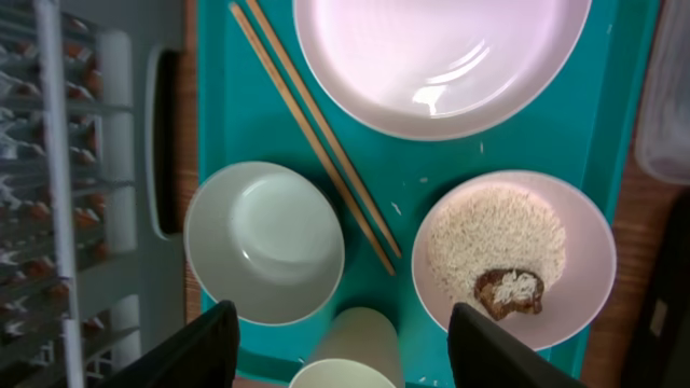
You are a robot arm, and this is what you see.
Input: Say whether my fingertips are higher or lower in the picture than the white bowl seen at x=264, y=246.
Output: Lower.
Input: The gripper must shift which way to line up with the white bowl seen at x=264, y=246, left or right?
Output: Left.
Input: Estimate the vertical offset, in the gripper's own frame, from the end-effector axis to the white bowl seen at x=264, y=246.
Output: 9.4 centimetres down.
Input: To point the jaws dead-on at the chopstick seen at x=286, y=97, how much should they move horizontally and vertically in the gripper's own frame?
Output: 4.5 centimetres to the left / 2.5 centimetres up.
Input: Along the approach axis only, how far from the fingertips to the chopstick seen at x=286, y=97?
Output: 20.6 centimetres.
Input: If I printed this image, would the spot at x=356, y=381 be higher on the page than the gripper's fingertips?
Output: No.
